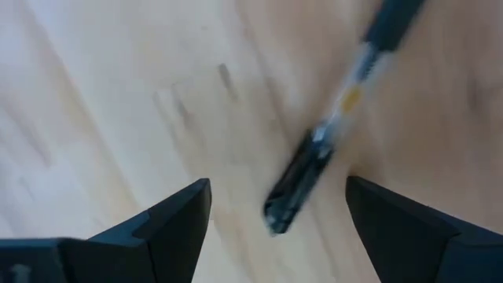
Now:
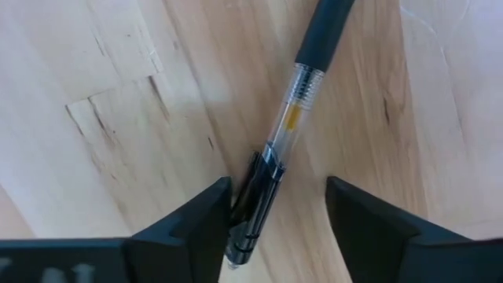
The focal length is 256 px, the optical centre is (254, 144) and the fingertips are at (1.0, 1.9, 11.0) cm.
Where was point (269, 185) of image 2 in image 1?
[314, 165]
